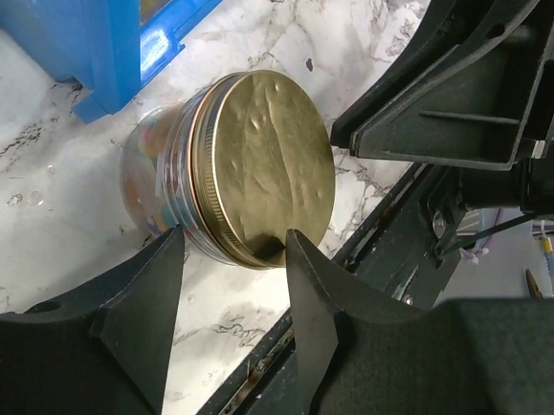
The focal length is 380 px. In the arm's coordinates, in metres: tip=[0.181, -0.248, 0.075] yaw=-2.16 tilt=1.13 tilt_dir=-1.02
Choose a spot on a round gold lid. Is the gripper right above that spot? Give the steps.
Round gold lid: pixel (261, 165)
Where the gripper would land: (233, 237)
Gap right in the image ≈ 0.006 m
Gap up in the image ≈ 0.028 m
Image right, in the arm's axes = (cos(yaw), sin(yaw)) = (cos(-2.16), sin(-2.16)) = (-0.556, -0.831)
Image up, in the arm's axes = (-sin(yaw), cos(yaw)) = (0.831, -0.556)
Move = gap right × image right + gap up × image up = 0.006 × (-0.556, -0.831) + 0.028 × (0.831, -0.556) = (0.020, -0.021) m
Target = tip + move = (0.181, -0.248) + (0.020, -0.021) = (0.201, -0.269) m
Length of the move = √(0.020² + (-0.021)²) = 0.029 m
Lined up (within 0.02 m)? 0.029 ≥ 0.02, so no
